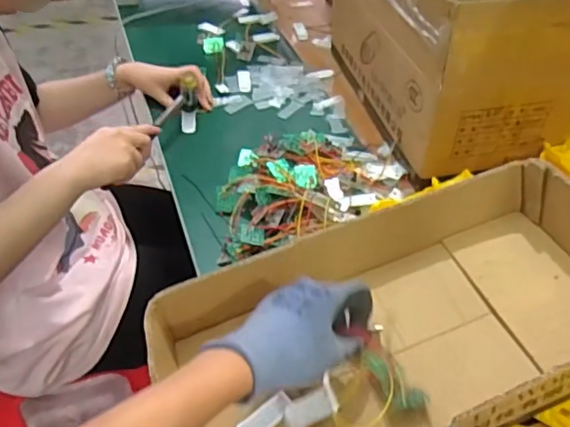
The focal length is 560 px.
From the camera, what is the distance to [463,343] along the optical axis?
1.717 feet

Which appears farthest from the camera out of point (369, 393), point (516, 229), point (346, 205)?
point (346, 205)

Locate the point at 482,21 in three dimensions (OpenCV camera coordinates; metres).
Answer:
(0.213, -0.207, 0.595)

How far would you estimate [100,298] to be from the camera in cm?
82.0

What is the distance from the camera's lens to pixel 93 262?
86.2cm

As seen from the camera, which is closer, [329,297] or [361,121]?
[329,297]

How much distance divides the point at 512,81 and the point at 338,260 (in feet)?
0.992

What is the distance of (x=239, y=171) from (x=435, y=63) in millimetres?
292

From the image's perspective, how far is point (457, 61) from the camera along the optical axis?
0.618m

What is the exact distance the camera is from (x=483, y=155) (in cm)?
71.6

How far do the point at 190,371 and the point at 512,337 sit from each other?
0.987ft

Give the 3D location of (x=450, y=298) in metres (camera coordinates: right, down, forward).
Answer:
(0.166, 0.085, 0.558)

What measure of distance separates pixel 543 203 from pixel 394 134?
10.21 inches

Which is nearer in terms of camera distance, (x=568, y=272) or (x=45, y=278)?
(x=568, y=272)

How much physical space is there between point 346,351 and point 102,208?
0.592 meters

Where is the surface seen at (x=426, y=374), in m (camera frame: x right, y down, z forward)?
(0.129, 0.146, 0.507)

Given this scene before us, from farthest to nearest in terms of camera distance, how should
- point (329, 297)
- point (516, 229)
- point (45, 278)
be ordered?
point (45, 278), point (516, 229), point (329, 297)

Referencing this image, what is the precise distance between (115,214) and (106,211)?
17mm

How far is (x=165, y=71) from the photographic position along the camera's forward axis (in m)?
0.907

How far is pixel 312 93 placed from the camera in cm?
92.8

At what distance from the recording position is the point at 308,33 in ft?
3.598

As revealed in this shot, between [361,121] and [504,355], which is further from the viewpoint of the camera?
[361,121]

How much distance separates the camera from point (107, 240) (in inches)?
35.26
